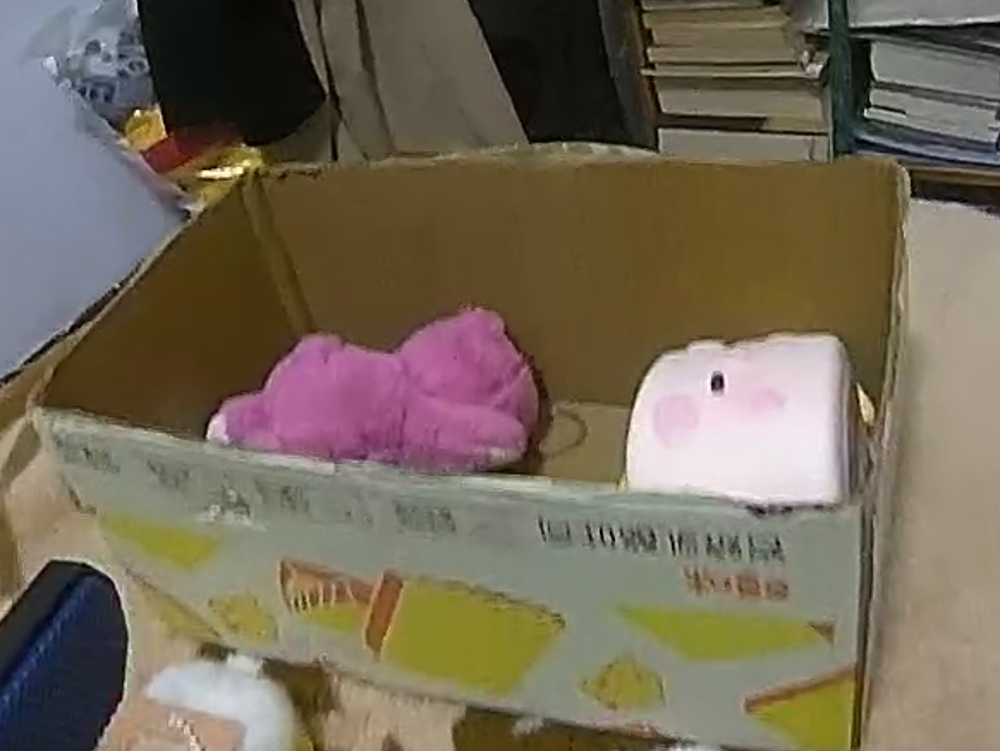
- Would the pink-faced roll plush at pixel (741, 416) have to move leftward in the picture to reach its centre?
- Yes.
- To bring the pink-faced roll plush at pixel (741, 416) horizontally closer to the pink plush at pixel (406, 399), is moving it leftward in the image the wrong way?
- No.
